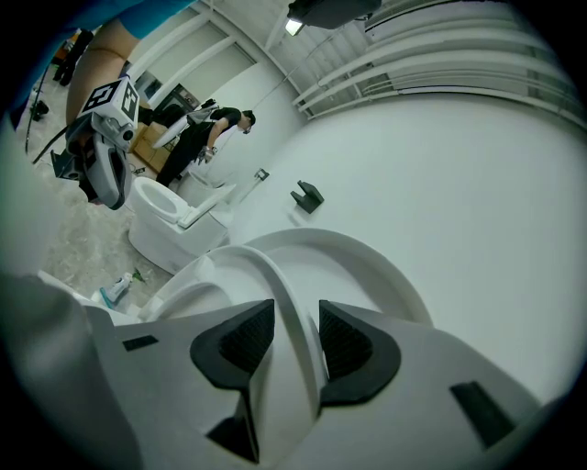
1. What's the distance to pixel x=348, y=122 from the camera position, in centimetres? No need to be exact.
About 112 cm from the camera.
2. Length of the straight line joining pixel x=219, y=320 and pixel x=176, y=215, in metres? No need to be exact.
About 1.00 m apart.
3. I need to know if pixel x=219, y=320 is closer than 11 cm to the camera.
Yes
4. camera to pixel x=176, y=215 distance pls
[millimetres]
Its depth is about 734 mm.
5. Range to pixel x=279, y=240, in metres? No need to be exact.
About 0.22 m from the camera.
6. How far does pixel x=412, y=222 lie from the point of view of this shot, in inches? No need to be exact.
Approximately 13 in.
